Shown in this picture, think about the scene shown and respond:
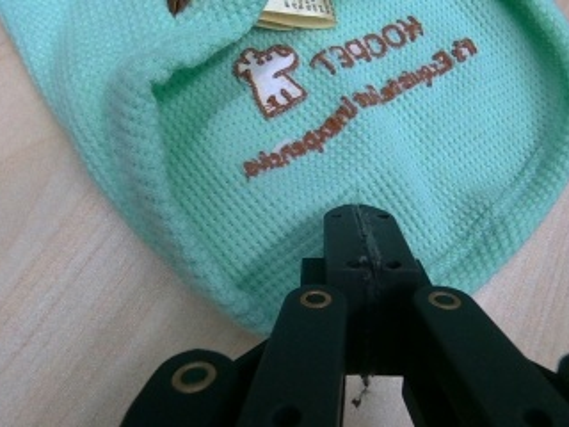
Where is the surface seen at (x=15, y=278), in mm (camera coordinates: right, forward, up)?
(-68, 104, -16)

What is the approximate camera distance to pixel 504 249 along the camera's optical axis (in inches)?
4.48

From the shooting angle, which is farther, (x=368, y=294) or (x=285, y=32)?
(x=285, y=32)

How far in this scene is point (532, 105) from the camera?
129mm

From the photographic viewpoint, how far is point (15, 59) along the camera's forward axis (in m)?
0.119

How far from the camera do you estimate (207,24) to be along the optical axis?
0.339ft

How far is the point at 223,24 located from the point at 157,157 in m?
0.041

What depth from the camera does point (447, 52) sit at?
5.04 inches

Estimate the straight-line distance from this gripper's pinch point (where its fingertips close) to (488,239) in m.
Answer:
0.042

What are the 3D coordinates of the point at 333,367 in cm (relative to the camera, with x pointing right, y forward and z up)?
(0.6, 5.0, -2.0)

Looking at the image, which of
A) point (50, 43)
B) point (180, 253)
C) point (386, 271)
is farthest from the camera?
point (50, 43)

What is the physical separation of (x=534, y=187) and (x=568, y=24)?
2.60 inches

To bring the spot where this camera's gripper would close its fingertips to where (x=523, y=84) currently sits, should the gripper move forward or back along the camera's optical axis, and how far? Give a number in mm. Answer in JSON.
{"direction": "forward", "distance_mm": 18}

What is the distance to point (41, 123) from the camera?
115 mm

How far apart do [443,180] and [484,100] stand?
0.138ft

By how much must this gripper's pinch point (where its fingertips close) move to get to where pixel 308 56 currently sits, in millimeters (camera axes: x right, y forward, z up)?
(-14, 0, 53)

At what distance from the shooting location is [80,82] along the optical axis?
0.331 ft

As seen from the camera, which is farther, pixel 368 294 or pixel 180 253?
pixel 180 253

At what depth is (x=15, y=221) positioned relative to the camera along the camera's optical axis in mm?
108

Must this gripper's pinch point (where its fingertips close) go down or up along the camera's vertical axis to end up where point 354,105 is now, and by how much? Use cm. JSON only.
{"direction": "up", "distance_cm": 3.8}

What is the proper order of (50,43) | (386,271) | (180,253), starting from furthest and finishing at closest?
(50,43) → (180,253) → (386,271)

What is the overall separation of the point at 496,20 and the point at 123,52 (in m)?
0.126

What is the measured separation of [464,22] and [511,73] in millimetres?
25

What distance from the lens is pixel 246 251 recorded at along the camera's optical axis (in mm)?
96

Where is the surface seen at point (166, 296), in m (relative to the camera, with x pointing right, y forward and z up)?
(-0.031, 0.106, -0.022)
